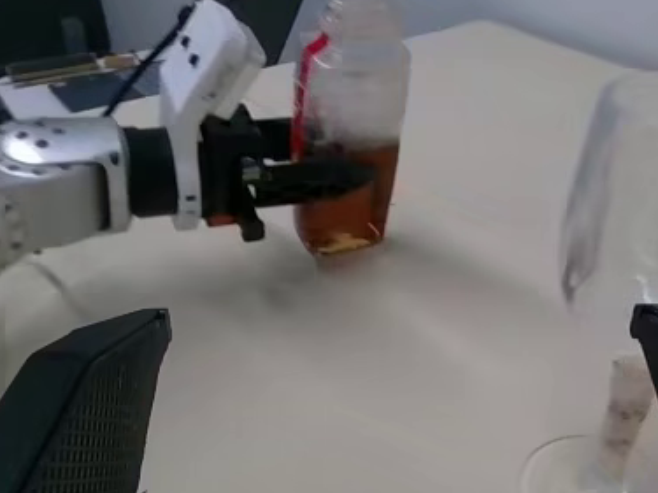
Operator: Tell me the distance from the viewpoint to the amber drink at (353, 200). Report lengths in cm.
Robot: 39.2 centimeters
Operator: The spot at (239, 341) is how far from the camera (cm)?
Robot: 37.3 centimeters
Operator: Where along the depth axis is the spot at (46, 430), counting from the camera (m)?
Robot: 0.064 meters
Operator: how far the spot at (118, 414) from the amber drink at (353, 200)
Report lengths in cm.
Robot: 31.8 centimeters
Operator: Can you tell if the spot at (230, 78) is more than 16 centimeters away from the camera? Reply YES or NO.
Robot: YES
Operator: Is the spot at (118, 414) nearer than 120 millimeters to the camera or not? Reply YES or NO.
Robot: YES
